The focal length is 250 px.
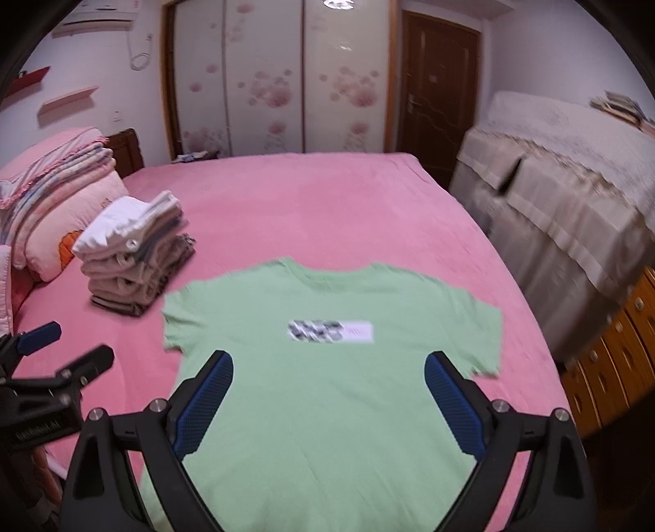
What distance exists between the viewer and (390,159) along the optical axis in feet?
4.133

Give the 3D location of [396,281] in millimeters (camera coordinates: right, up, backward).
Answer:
(134, 1, -483)

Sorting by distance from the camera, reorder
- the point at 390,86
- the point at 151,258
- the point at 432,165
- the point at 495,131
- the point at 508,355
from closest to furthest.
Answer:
the point at 508,355
the point at 151,258
the point at 495,131
the point at 390,86
the point at 432,165

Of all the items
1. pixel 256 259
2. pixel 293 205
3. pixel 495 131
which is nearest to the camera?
pixel 256 259

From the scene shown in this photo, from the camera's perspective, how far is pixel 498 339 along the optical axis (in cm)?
37.5

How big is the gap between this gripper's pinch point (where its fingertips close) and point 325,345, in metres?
0.265

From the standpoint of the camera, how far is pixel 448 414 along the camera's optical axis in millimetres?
88

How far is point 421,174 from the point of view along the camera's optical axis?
3.445ft

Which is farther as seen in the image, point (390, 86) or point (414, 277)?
point (390, 86)

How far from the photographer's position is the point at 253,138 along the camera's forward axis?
1913 mm

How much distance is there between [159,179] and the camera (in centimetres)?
125.6

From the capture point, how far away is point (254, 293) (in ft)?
1.549

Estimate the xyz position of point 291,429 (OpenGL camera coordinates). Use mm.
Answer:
(-49, -192, -284)

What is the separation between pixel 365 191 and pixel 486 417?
2.915 feet

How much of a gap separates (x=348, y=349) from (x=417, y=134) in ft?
8.978

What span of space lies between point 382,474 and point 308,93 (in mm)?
2283

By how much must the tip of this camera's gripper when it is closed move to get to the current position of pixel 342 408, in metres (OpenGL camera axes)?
(0.017, -0.133, -0.179)

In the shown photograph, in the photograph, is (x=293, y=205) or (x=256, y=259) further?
(x=293, y=205)

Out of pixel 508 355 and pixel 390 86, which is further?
pixel 390 86

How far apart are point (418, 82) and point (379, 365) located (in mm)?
2825

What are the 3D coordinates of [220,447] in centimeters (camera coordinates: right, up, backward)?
(-14.2, -21.7, -25.4)

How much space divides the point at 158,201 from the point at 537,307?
1.367 metres

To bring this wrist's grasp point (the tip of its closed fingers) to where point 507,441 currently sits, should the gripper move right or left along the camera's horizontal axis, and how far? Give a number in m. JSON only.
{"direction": "right", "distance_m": 0.054}

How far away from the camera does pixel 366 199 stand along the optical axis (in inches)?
31.92

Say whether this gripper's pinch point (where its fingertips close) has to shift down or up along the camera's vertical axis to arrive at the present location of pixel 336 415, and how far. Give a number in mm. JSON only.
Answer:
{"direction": "down", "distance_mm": 141}

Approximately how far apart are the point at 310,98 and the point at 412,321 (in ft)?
6.705

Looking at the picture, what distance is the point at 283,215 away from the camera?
0.732m
